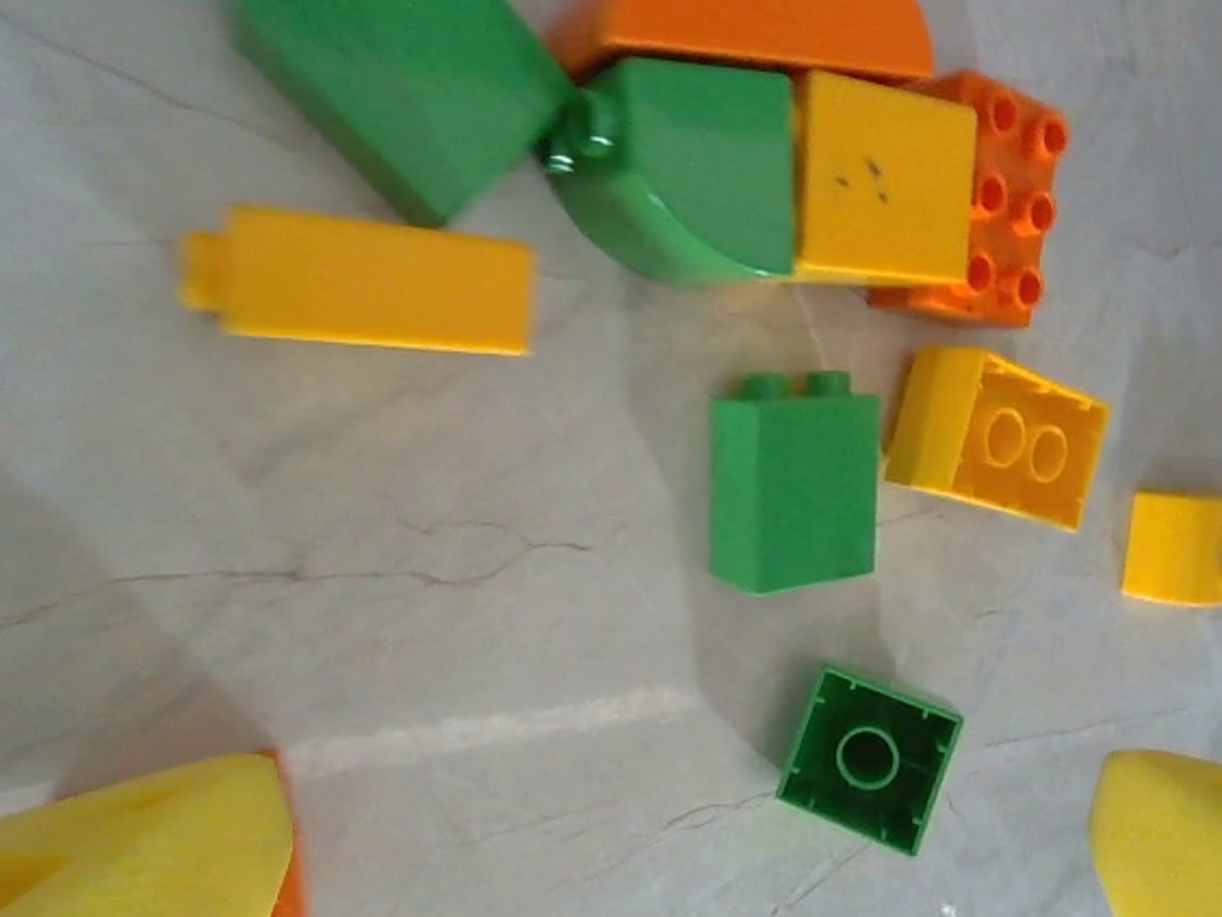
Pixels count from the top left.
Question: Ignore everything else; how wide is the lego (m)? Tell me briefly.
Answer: Approximately 0.04m.

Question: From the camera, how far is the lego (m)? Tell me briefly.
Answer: 0.17m or so.

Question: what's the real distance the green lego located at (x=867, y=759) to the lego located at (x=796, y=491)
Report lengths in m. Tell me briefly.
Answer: About 0.06m.

